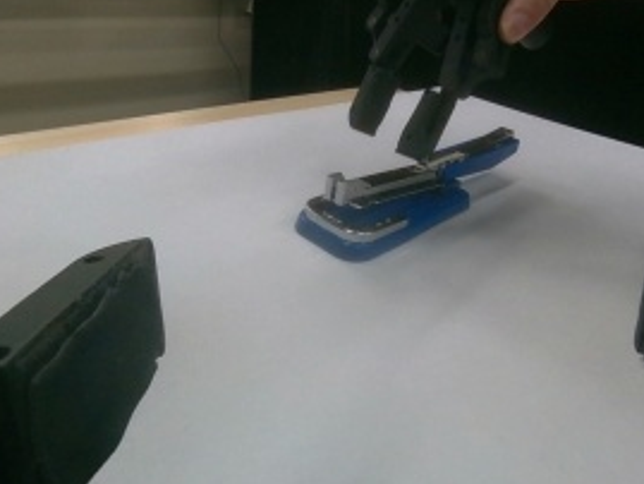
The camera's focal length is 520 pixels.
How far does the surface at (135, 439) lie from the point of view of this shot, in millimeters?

The depth is 186 mm.

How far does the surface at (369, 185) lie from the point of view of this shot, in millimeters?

The depth is 314 mm.

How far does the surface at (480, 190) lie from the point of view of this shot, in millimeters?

The depth is 413 mm.

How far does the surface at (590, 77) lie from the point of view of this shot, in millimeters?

The depth is 821 mm.

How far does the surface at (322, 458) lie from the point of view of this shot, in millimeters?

The depth is 185 mm.

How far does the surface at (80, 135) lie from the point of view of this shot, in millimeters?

The depth is 458 mm.

